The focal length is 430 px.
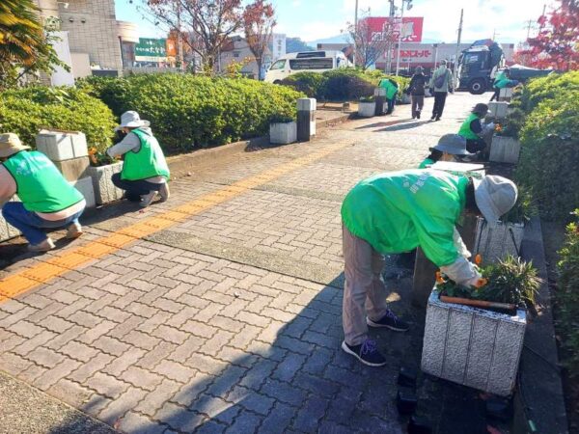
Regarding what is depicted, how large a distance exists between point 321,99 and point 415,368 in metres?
19.5

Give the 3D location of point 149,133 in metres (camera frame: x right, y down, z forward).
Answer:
(-2.01, -1.20, 6.24)

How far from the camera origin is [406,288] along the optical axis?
13.7ft

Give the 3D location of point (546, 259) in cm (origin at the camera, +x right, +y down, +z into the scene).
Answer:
(272, 45, 459)

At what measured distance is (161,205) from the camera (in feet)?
21.2

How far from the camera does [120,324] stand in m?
3.57

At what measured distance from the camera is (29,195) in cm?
455

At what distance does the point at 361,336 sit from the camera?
316cm

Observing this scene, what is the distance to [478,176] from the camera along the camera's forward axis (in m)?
2.80

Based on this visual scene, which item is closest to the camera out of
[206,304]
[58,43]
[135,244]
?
[206,304]

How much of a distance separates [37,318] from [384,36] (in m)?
34.8

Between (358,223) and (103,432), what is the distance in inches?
77.8

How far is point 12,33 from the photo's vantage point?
235 inches

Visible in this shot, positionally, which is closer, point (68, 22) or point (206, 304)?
point (206, 304)

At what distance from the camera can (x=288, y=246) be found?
16.7 ft

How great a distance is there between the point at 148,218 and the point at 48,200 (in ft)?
4.75

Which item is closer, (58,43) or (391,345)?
(391,345)

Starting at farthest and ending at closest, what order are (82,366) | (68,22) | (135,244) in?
1. (68,22)
2. (135,244)
3. (82,366)

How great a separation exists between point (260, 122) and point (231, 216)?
5.37m

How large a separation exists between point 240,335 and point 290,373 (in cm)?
60

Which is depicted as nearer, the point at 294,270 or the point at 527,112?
the point at 294,270

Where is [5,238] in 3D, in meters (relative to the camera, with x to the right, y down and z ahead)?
(-3.30, 0.25, 5.04)

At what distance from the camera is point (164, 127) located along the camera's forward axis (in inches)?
323
